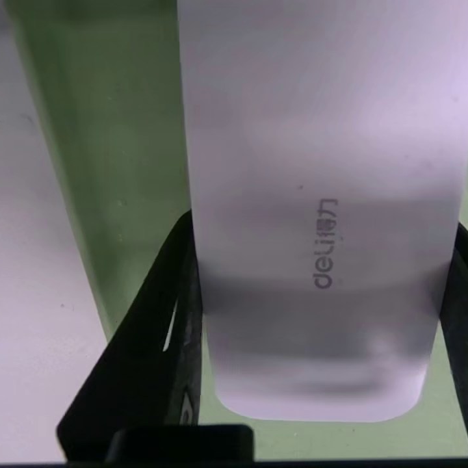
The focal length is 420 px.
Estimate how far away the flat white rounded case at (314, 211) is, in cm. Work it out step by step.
Actual span ~ 6.3 cm
Endpoints: (192, 211), (459, 211)
Apparent span = 459 - 192 = 267 px
Depth = focal length * actual span / apparent span = 420 * 6.3 / 267 = 9.9 cm
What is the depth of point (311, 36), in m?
0.084
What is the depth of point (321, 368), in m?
0.119
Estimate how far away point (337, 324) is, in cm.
11.2
